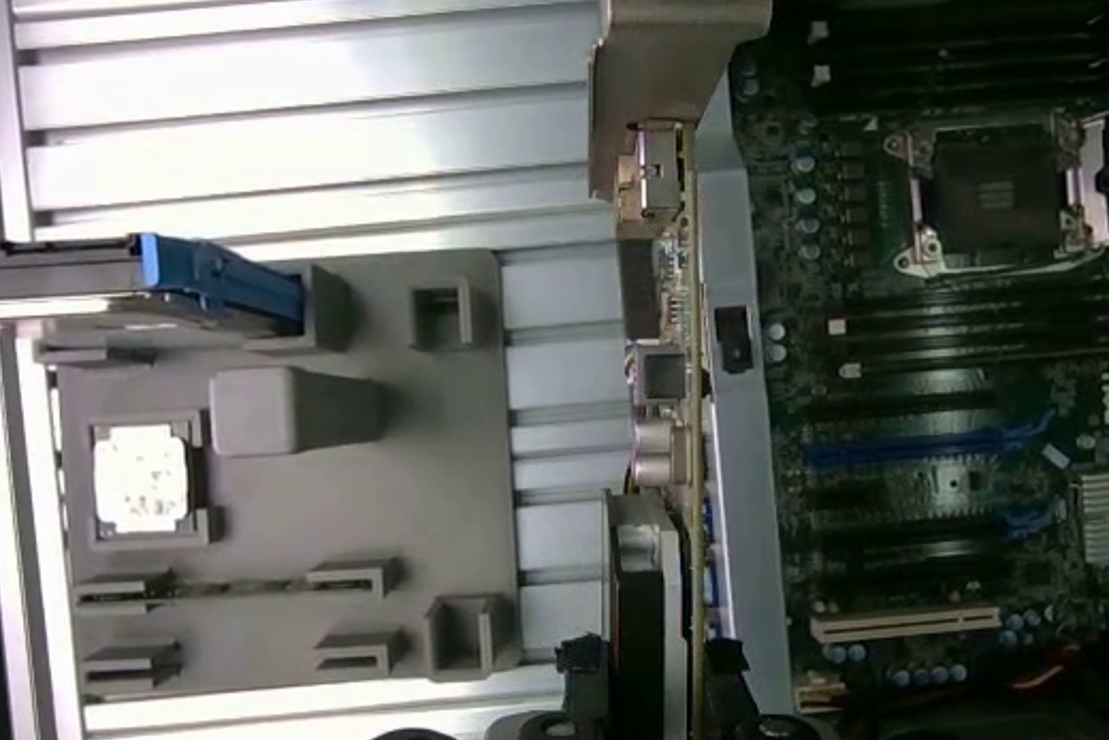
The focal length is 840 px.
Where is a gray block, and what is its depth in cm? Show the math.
Position in the image: (269, 412)
Opposite edges: (296, 367), (296, 453)
Apparent size = 453 - 367 = 86 px
Physical size: about 2.8 cm
Distance = focal length * physical size / apparent size = 840 * 2.8 / 86 = 27.3 cm
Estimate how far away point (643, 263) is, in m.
0.40
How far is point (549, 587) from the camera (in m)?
0.42
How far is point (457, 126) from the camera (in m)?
0.41
